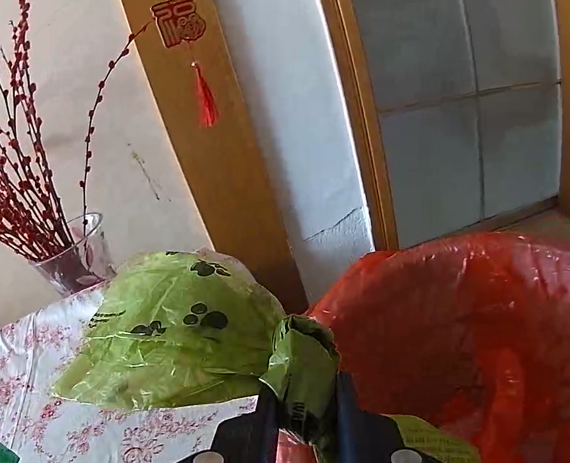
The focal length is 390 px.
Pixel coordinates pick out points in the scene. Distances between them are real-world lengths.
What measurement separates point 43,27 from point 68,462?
2.453 ft

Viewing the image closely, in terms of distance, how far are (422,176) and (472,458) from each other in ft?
4.093

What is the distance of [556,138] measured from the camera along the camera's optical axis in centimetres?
126.4

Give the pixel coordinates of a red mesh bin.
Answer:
[532, 370]

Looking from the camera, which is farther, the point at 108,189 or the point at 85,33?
the point at 108,189

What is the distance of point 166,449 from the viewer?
21.9 centimetres

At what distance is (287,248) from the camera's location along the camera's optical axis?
89.3cm

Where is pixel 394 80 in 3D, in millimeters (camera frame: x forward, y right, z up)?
(1092, 319, 460)

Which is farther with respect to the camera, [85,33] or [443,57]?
[443,57]

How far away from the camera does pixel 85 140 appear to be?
0.705 metres

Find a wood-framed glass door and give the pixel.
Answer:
[456, 83]

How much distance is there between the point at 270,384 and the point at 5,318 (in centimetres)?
104.2

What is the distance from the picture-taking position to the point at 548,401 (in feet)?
0.955

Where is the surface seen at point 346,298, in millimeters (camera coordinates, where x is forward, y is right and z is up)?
(269, 43, -46)

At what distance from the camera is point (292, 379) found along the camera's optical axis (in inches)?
4.21

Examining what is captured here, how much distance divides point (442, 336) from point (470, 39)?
44.56 inches

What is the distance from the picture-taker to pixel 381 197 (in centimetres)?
88.1

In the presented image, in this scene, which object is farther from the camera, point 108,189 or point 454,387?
point 108,189

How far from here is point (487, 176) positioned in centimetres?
129.6
